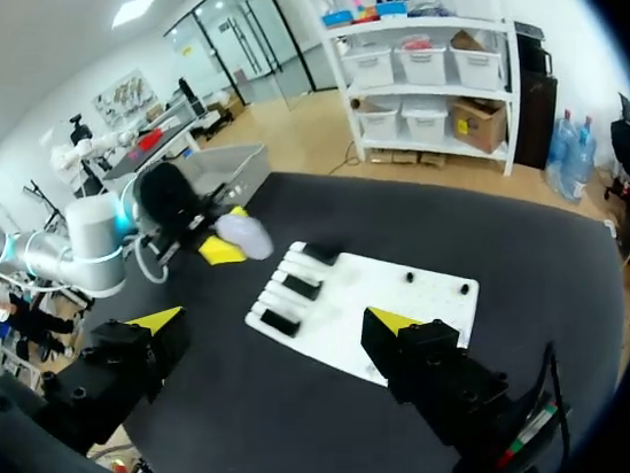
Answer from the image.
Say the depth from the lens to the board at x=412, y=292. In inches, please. ~11.6in
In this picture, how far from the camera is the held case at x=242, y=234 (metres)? ~0.209m
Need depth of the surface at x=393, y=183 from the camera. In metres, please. ~0.442m
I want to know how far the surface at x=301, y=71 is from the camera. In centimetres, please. ~308.7cm
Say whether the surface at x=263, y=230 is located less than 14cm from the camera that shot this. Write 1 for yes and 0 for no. 0
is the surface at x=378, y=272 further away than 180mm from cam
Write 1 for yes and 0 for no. 1
